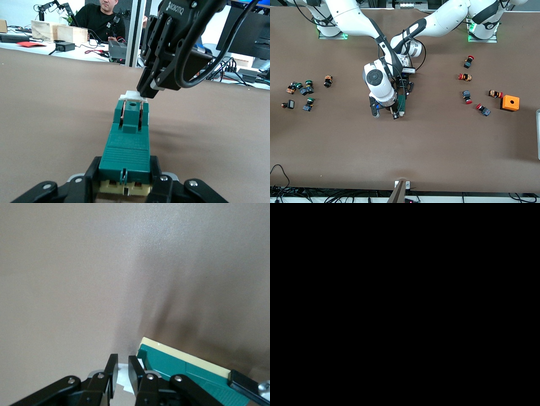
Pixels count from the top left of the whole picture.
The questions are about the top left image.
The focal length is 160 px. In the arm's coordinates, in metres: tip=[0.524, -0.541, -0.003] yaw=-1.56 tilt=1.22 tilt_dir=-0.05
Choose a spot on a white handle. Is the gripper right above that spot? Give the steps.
White handle: pixel (134, 94)
Going straight down, the gripper lands at: (126, 165)
Gap right in the image ~ 0.002 m
Gap up in the image ~ 0.090 m
Image right, in the arm's axes = (cos(yaw), sin(yaw)) = (cos(-1.56), sin(-1.56)) = (0.011, -1.000)
Image up, in the arm's axes = (-sin(yaw), cos(yaw)) = (1.000, 0.011)
Move = gap right * image right + gap up * image up = 0.002 * (0.011, -1.000) + 0.090 * (1.000, 0.011) = (0.090, -0.001) m
Target = tip + move = (0.524, -0.541) + (0.090, -0.001) = (0.614, -0.542) m
Length of the move = sqrt(0.090**2 + (-0.001)**2) = 0.090 m
Lined up (within 0.02 m)? 0.090 >= 0.02, so no
